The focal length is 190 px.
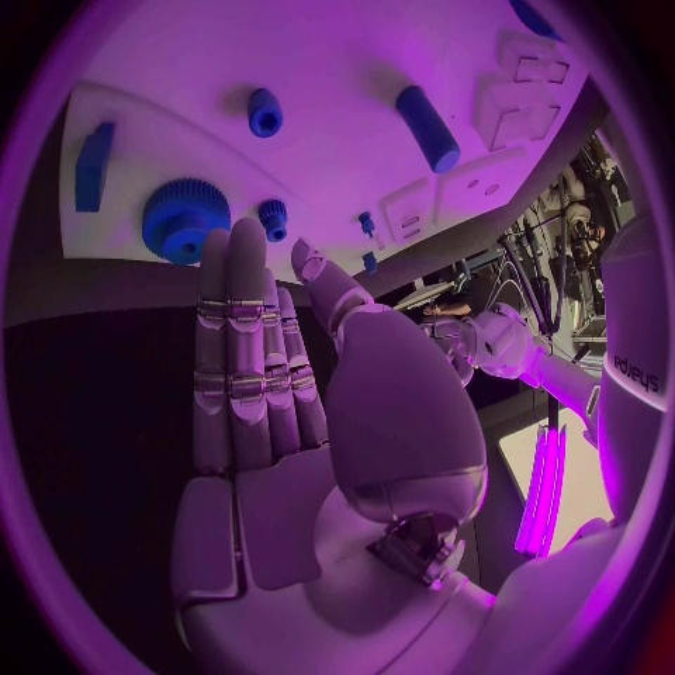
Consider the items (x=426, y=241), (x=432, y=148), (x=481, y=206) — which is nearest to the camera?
(x=432, y=148)

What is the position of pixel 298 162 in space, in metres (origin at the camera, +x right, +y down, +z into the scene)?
(-0.021, -0.088, 0.099)

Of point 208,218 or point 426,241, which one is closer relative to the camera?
point 208,218

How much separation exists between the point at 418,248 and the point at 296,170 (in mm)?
299

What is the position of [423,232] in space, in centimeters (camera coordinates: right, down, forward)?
(14.0, -12.8, 25.4)

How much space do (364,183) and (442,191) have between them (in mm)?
97

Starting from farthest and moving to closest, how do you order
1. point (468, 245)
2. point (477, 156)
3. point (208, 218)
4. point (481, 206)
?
point (468, 245), point (481, 206), point (477, 156), point (208, 218)

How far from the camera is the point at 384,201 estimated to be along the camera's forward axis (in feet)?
0.545

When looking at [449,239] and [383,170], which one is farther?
[449,239]

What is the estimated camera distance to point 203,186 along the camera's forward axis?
0.269 ft

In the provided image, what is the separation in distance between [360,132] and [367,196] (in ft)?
0.215

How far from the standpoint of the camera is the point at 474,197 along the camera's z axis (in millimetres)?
181

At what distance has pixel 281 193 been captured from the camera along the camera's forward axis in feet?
0.393

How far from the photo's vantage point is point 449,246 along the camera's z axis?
376mm

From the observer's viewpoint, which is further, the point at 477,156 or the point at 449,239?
the point at 449,239

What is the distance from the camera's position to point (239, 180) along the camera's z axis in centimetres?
9.5

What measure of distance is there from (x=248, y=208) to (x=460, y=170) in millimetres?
197

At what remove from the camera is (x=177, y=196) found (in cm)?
7.3

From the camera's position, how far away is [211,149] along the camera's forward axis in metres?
0.068

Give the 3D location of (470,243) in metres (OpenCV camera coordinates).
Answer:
(0.360, -0.195, 0.398)

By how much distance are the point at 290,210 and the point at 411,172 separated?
10.8 centimetres

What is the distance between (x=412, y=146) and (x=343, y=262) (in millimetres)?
180

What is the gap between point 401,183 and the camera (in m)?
0.146
